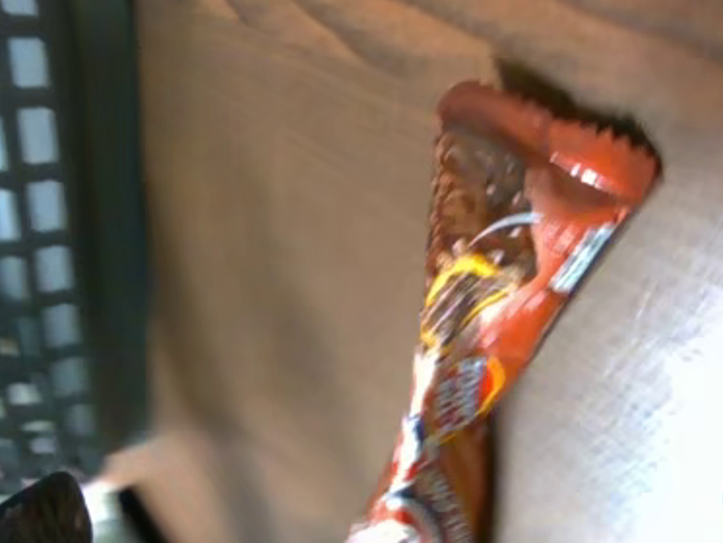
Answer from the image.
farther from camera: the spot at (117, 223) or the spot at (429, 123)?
The spot at (117, 223) is further away.
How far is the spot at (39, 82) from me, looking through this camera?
0.279m from the camera.
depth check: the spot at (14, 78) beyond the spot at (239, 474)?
No.
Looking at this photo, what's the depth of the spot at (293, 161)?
Somewhere near 0.229m.
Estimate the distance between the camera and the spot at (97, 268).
Around 0.347m.
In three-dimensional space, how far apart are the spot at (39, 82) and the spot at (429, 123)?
approx 0.195m
